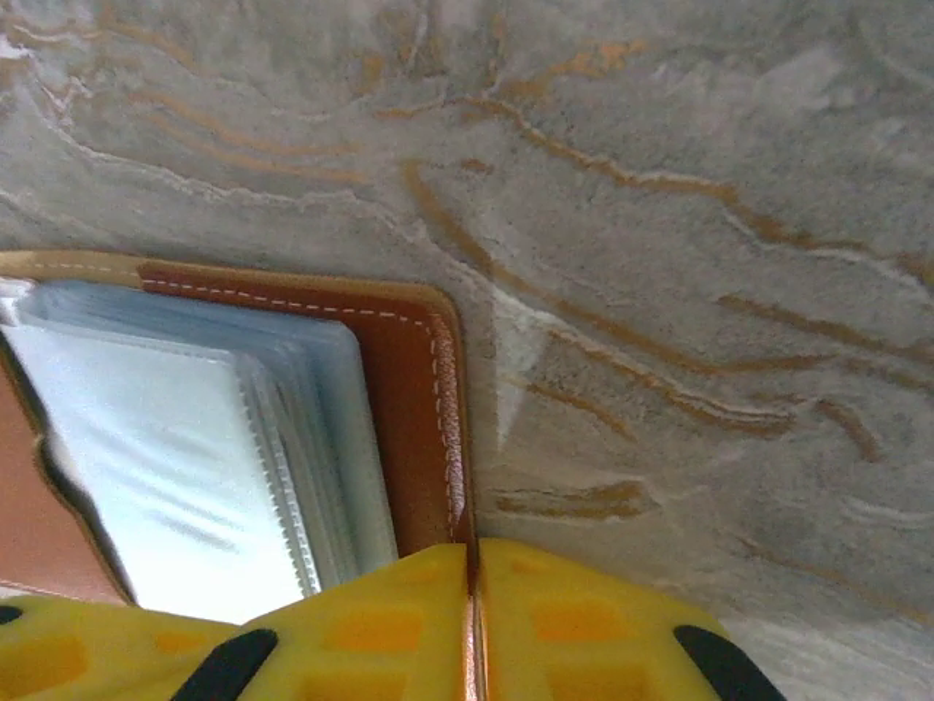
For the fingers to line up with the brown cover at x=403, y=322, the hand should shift 10mm left.
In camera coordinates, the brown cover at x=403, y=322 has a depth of 76mm.
